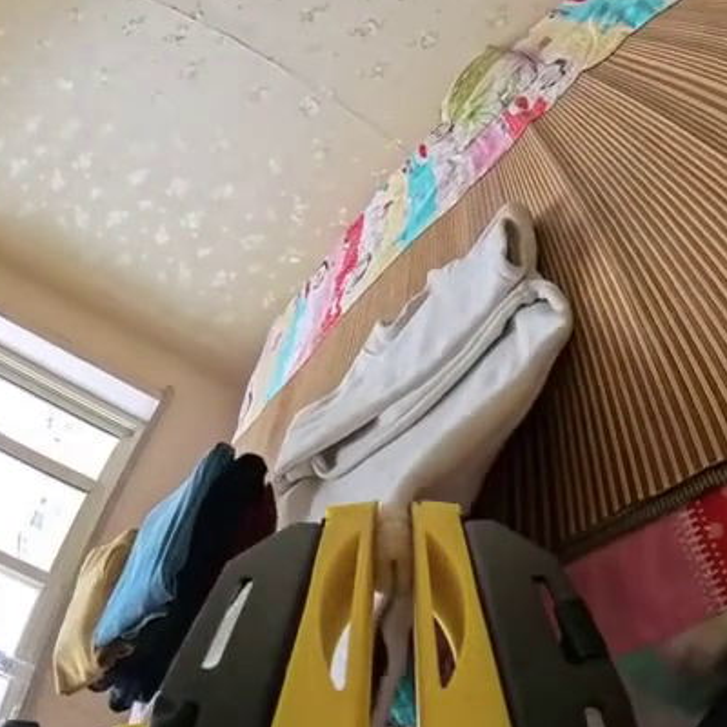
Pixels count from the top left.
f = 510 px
From where the picture was taken, pixel (402, 100) is about 5.5 feet away.
The distance from the camera to pixel (649, 171) is 1.6 feet.
The estimated depth of pixel (304, 311) from the camera is 6.0 feet.
The distance between the lens and pixel (282, 164) is 6.1 feet.
Pixel (253, 322) lies at roughly 7.6 feet from the camera.
Of the two, pixel (262, 142) and pixel (522, 169), the farther is pixel (262, 142).
